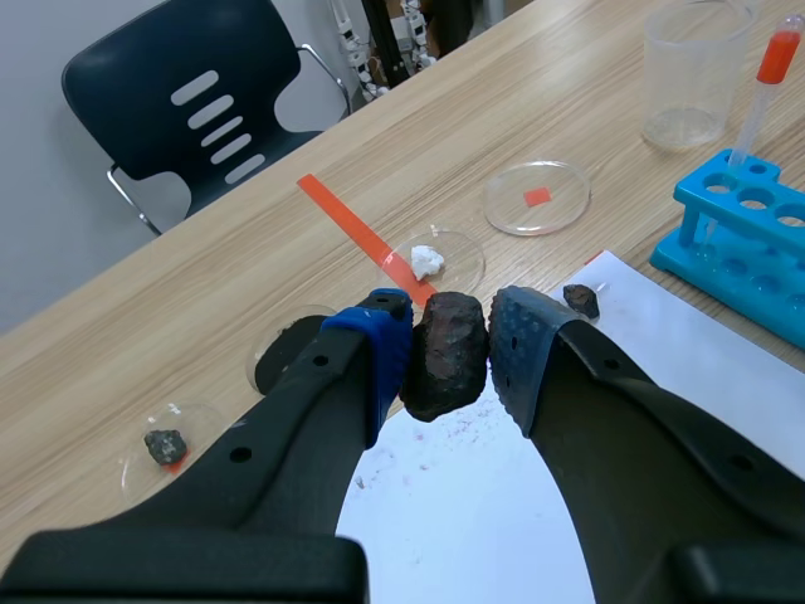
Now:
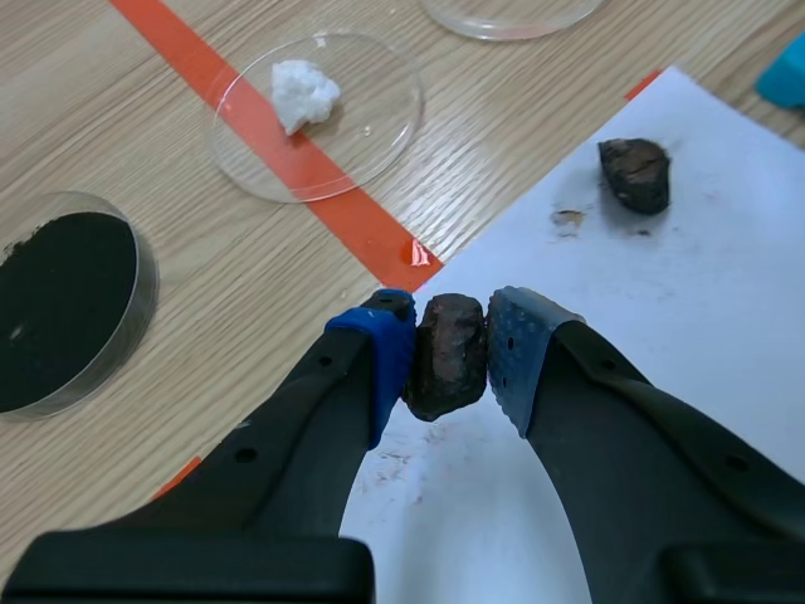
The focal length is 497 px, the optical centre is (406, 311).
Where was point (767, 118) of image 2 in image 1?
[652, 275]
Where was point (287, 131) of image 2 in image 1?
[417, 279]
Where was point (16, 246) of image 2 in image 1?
[283, 330]
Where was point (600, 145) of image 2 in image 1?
[564, 286]
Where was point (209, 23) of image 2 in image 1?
[377, 223]
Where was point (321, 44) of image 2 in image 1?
[435, 235]
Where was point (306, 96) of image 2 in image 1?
[427, 262]
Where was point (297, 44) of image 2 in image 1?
[422, 235]
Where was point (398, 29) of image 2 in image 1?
[474, 229]
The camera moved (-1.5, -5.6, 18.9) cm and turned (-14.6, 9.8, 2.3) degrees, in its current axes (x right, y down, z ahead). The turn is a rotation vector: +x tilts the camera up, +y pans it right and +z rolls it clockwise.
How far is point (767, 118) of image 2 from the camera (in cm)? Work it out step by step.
Match in image 1: (652, 275)
Lens distortion: small
Without the rotation = (652, 275) rotated by (14.6, -9.8, -2.3) degrees = (559, 141)
Parallax in x = 559 - 767 = -208 px
Pixels from centre = 559 - 406 = 153 px
Depth = (focal length * move right - pixels from centre * move ahead) / parallax = (497 * (-1.5) - 153 * 18.9) / (-208) = (-745.5 - 2891.7) / (-208) = -3637.2 / (-208) = 17.5 cm
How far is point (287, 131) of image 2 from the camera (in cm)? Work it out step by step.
Match in image 1: (417, 279)
Lens distortion: small
Without the rotation = (417, 279) rotated by (14.6, -9.8, -2.3) degrees = (325, 147)
Parallax in x = 325 - 287 = 38 px
Pixels from centre = 325 - 406 = -81 px
Depth = (focal length * move right - pixels from centre * move ahead) / parallax = (497 * (-1.5) - (-81) * 18.9) / 38 = (-745.5 - (-1530.9)) / 38 = 785.4 / 38 = 20.7 cm
